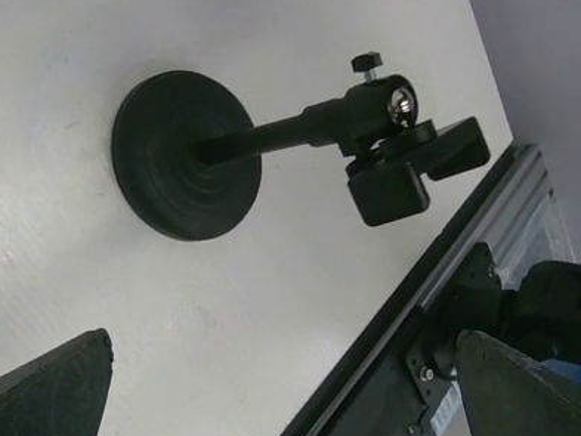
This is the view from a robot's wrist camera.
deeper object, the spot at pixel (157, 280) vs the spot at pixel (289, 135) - The spot at pixel (157, 280).
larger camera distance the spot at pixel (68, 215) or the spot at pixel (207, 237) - The spot at pixel (207, 237).
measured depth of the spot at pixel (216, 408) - 39.6 centimeters.
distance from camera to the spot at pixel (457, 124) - 27.6 centimeters.
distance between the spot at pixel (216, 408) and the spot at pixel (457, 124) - 25.0 centimeters.
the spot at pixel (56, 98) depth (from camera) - 33.9 centimeters.
